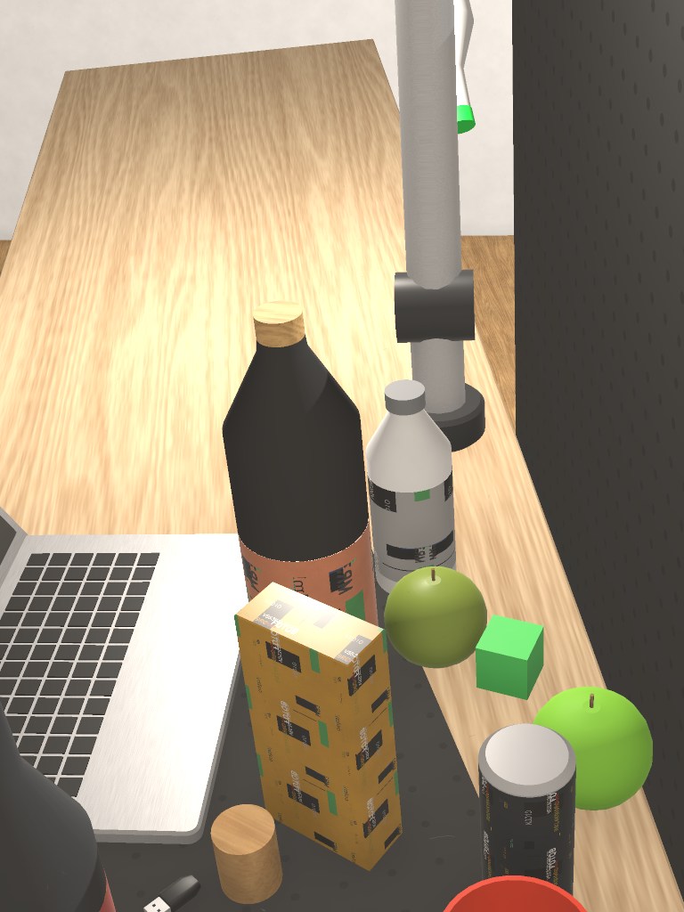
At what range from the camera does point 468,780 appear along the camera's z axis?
875 mm

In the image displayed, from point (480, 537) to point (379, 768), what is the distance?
344mm

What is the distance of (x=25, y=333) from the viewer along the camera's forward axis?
1481 millimetres

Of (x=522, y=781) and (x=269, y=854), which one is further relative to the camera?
(x=269, y=854)

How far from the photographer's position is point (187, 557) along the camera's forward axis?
3.561 feet

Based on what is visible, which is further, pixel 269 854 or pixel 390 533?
pixel 390 533

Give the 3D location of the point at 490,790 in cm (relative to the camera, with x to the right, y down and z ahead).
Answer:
(8.0, 18.0, 70.6)

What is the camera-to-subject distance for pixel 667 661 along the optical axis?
1.759 metres

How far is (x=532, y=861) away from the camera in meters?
0.721

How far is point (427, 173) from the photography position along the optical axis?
3.632 ft

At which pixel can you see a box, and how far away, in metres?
(321,721), 0.768 metres

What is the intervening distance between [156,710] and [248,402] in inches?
10.48

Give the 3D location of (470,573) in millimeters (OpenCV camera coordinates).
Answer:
(104, 95, 1061)

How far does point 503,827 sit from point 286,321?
12.35 inches

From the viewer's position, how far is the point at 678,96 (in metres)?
1.439

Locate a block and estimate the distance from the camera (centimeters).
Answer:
[509, 656], 92.1 centimeters

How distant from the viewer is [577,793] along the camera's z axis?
2.678ft

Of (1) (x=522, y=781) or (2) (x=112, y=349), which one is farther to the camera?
(2) (x=112, y=349)

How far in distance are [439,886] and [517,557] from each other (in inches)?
13.17
